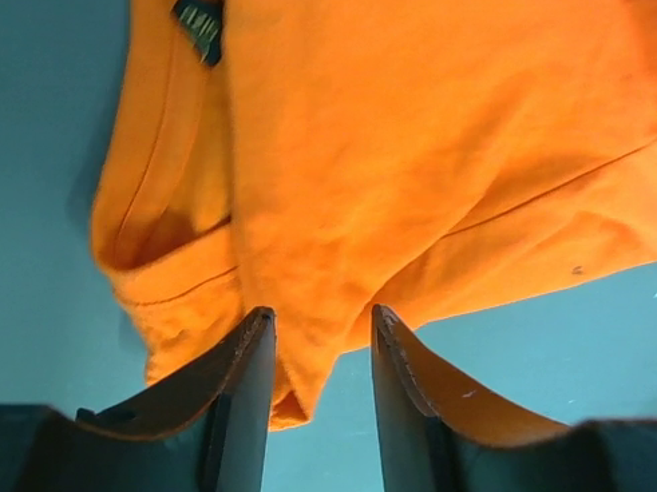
Point to the small dark neck label, then give the depth in inches.
196,24, 5.3 in
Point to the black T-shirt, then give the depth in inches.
I can't answer that: there isn't a black T-shirt in the photo.
please estimate depth for the orange t-shirt at 418,130
Give it in inches.
Approx. 7.0 in
